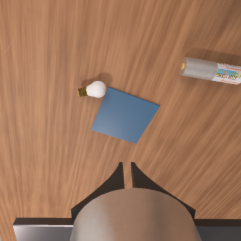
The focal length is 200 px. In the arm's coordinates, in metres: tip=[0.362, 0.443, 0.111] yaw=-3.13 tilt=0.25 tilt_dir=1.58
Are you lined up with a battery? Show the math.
Battery: at (211, 71)
Spot straight below the gripper: (122, 99)
Error right in the picture ~ 0.099 m
Error up in the picture ~ 0.048 m
Picture right, in the arm's axes = (cos(yaw), sin(yaw)) = (cos(-3.13), sin(-3.13)) = (-1.000, -0.012)
Picture up, in the arm's axes = (-sin(yaw), cos(yaw)) = (0.012, -1.000)
Move = error right * picture right + error up * picture up = 0.099 * (-1.000, -0.012) + 0.048 * (0.012, -1.000) = (-0.098, -0.049) m
Goal = tip + move = (0.362, 0.443) + (-0.098, -0.049) = (0.264, 0.394) m
Length of the move = sqrt((-0.098)**2 + (-0.049)**2) = 0.110 m
Lined up (within 0.02 m)? 0.110 >= 0.02, so no
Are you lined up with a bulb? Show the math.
Bulb: at (93, 90)
Spot straight below the gripper: (122, 99)
Error right in the picture ~ -0.037 m
Error up in the picture ~ 0.023 m
Picture right, in the arm's axes = (cos(yaw), sin(yaw)) = (cos(-3.13), sin(-3.13)) = (-1.000, -0.012)
Picture up, in the arm's axes = (-sin(yaw), cos(yaw)) = (0.012, -1.000)
Move = error right * picture right + error up * picture up = -0.037 * (-1.000, -0.012) + 0.023 * (0.012, -1.000) = (0.037, -0.023) m
Goal = tip + move = (0.362, 0.443) + (0.037, -0.023) = (0.399, 0.420) m
Length of the move = sqrt(0.037**2 + (-0.023)**2) = 0.044 m
Lined up (within 0.02 m)? 0.044 >= 0.02, so no
